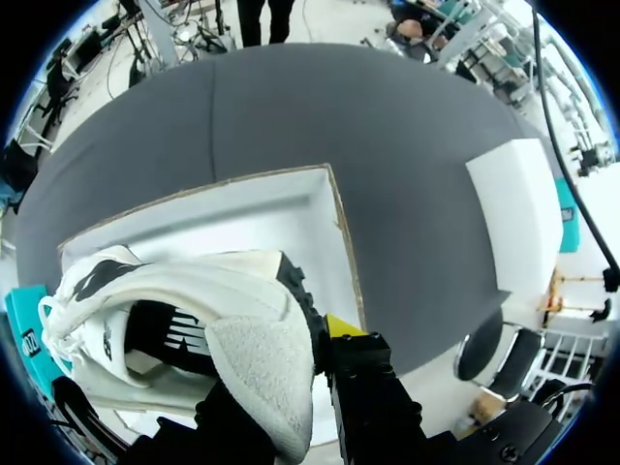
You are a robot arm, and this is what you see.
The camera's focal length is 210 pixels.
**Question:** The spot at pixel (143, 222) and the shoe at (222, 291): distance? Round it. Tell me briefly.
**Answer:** 17 cm or so.

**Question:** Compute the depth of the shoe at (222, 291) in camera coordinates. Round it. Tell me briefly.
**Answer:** Depth: 7 cm.

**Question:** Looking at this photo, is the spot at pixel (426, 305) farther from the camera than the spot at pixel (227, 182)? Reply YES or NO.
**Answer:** YES

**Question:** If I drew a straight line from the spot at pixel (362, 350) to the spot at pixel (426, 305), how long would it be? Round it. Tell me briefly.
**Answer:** Just about 27 cm.

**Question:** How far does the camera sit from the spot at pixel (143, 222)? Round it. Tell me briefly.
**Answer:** I'd say 16 cm.

